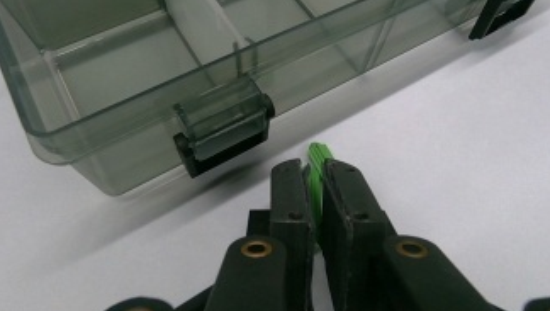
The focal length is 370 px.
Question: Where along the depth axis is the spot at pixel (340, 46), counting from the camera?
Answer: Roughly 4.2in.

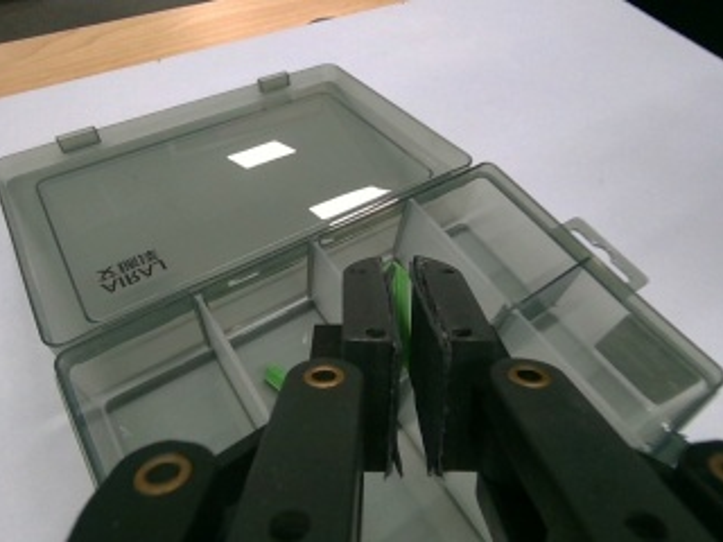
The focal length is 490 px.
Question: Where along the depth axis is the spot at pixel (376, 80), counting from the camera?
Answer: Roughly 13.0in.

